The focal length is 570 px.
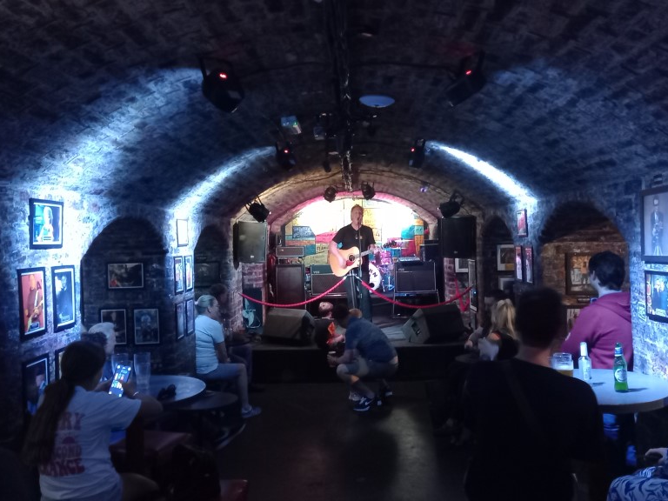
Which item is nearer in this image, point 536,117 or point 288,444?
point 536,117

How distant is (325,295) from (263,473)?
7.42 m

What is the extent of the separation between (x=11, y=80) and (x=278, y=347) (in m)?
5.98

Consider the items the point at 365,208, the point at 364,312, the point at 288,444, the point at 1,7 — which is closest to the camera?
the point at 1,7

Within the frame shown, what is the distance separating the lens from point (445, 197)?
10.9 metres

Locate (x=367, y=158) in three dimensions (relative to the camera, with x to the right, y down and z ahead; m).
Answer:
(0.50, -1.37, 8.57)

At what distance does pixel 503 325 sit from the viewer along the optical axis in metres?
5.49

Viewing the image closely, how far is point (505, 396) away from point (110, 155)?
376cm

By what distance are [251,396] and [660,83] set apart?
19.3 feet

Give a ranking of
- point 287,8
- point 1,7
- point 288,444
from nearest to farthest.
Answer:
point 1,7
point 287,8
point 288,444

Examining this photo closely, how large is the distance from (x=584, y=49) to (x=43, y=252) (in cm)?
401

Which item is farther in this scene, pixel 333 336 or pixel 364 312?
pixel 364 312

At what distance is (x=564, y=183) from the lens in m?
5.91

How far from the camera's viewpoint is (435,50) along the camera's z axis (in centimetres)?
361

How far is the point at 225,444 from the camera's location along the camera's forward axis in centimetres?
557

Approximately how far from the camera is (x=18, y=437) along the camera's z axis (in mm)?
4040

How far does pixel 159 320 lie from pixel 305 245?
778 cm

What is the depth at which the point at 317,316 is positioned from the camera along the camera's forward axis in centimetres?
1245

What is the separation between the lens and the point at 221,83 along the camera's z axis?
3.58 meters

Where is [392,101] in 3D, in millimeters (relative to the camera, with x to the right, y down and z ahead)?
(484, -1227, 4722)

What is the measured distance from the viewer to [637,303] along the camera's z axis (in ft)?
15.9

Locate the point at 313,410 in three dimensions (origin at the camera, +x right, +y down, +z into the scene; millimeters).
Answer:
(-238, 1878, 6725)

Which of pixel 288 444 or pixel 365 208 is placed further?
pixel 365 208
